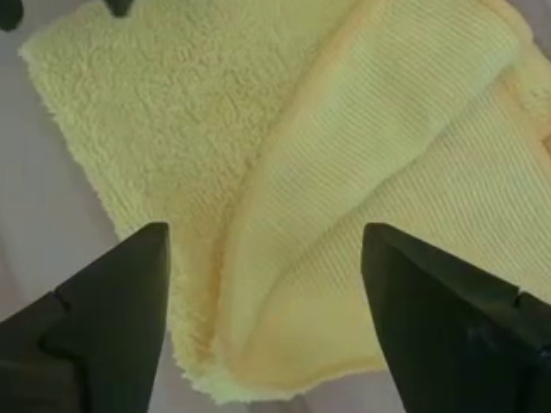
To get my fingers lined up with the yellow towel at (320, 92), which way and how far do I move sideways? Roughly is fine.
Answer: Close to 1 inch right.
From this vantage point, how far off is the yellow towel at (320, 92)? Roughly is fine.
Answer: The camera is 7 inches from the yellow towel at (320, 92).
